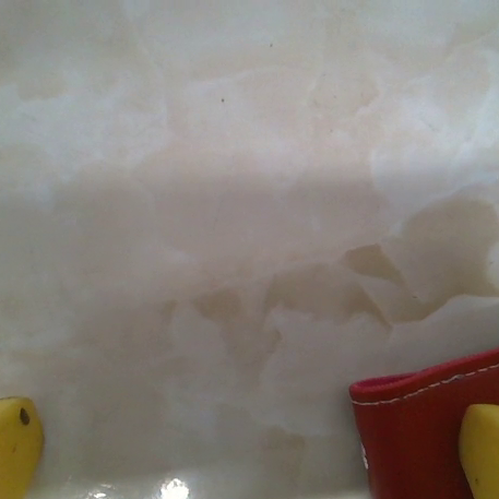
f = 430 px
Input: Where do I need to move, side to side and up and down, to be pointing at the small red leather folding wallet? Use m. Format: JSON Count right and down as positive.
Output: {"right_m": 0.035, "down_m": -0.001}
